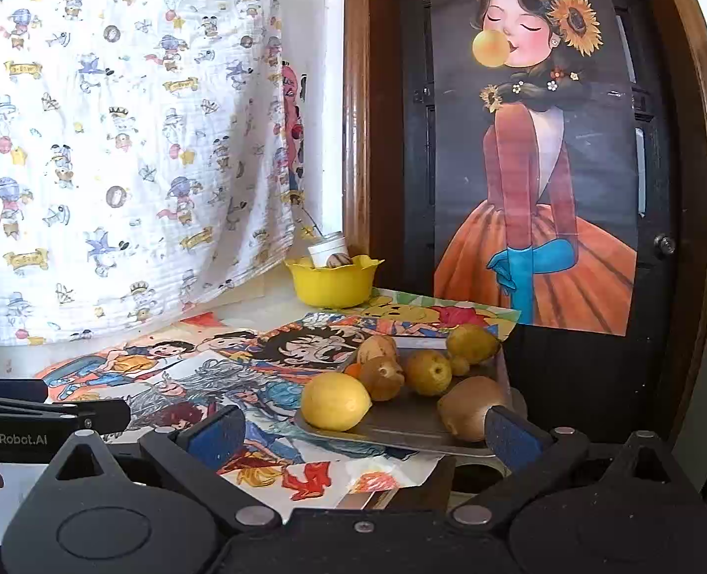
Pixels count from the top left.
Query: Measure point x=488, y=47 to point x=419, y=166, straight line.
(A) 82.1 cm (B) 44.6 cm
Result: B
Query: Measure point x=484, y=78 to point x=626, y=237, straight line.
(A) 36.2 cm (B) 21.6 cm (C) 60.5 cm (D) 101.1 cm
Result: C
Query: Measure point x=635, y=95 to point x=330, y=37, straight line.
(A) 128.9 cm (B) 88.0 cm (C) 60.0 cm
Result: B
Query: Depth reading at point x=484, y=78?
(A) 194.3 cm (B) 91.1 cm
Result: B
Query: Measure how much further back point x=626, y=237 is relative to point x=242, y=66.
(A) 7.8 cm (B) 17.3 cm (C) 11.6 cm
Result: B
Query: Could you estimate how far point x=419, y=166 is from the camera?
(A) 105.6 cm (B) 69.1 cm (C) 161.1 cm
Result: A
